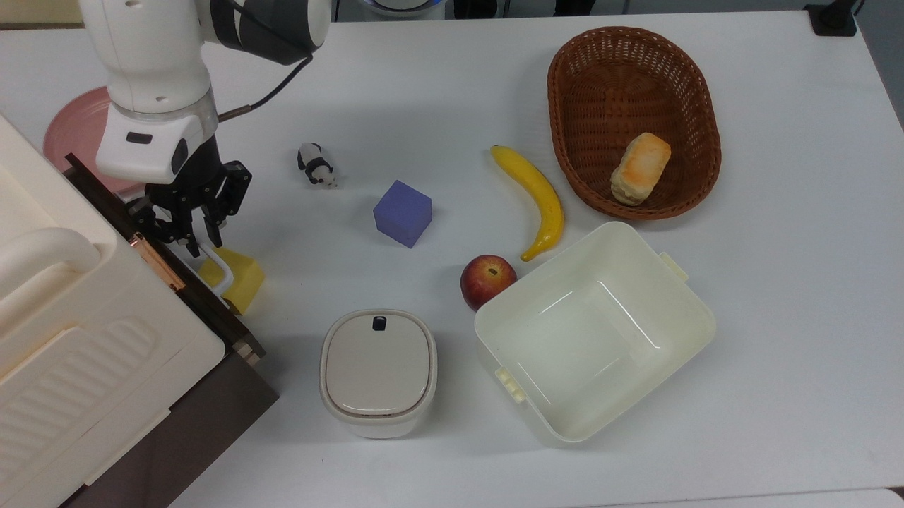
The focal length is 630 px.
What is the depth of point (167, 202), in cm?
65.6
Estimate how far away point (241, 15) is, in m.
0.550
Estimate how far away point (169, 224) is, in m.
0.696
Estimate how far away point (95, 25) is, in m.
0.487
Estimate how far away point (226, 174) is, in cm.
68.8
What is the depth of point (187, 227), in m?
0.697
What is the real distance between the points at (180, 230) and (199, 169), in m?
0.104
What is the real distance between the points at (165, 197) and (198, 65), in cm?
16.4
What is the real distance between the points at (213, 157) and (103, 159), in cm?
11.2
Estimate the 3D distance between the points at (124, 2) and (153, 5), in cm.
2.0
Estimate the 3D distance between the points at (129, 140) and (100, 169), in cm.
3.5
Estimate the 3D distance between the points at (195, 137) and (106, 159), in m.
0.076
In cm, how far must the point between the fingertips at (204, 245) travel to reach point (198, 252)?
1.8
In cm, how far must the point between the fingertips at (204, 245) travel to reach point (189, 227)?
5.5
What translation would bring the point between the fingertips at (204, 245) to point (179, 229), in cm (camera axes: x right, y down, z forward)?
-0.7, -1.6, -5.3
